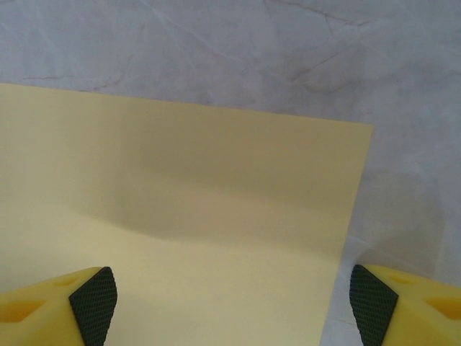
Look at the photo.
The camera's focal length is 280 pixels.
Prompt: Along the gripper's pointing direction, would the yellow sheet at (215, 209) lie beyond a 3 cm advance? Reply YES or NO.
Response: NO

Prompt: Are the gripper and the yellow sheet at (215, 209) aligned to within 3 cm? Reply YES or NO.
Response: YES

